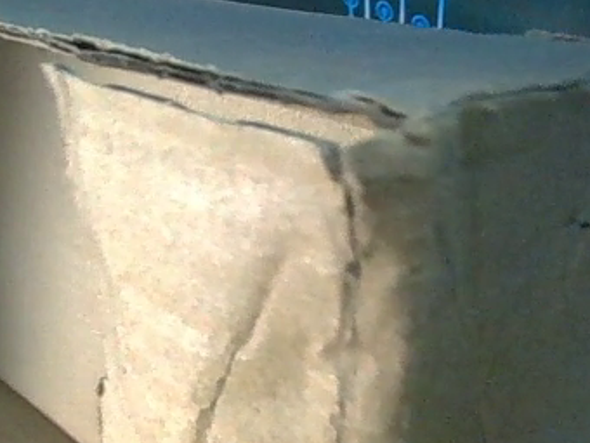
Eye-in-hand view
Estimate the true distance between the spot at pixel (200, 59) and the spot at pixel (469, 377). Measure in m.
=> 0.048 m
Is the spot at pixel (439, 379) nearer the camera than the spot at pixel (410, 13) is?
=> Yep
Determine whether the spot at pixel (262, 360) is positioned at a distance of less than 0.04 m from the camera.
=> Nope
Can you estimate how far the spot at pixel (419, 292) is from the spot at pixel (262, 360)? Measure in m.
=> 0.020 m
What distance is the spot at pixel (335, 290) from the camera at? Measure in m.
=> 0.066 m
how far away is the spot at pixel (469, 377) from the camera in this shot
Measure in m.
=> 0.077 m
